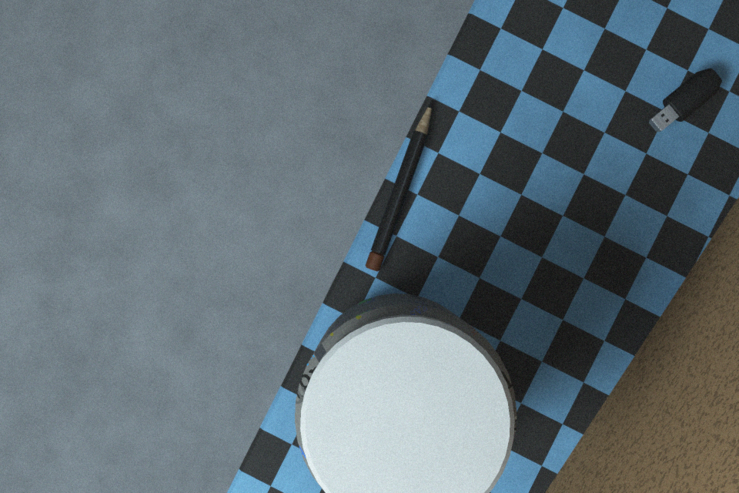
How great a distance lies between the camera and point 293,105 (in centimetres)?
122.0

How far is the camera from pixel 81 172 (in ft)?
4.001

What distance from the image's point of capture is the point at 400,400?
0.366m

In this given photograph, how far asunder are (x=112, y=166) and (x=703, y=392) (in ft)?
3.153

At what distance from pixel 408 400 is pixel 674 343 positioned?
0.158 metres

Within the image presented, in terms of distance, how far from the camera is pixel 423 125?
0.493m

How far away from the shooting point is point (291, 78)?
1220mm

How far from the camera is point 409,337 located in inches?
14.42

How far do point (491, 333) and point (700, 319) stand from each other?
10.5 centimetres

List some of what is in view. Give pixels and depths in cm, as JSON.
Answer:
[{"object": "plug", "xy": [687, 98], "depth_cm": 48.9}, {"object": "jar", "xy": [405, 402], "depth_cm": 36.6}]

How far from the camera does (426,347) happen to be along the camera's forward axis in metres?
0.366

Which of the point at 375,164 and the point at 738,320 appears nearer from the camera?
the point at 738,320

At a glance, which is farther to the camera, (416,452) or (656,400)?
(656,400)

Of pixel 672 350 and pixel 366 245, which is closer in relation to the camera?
pixel 672 350

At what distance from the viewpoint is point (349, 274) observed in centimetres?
50.0

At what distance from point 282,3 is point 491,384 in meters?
0.940

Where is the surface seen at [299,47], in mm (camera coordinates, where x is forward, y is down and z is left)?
(1221, -251, 88)

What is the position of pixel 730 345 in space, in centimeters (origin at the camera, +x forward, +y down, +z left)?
(39.4, 4.0, -14.7)
